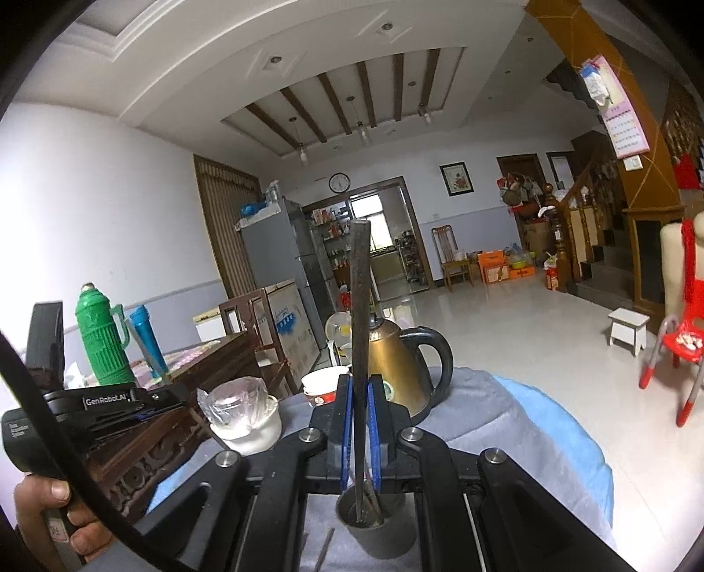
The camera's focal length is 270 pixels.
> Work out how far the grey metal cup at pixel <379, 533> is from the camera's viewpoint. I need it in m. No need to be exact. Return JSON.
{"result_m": 0.2}
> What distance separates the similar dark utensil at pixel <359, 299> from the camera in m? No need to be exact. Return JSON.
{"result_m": 0.1}
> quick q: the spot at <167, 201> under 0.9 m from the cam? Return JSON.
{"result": false}
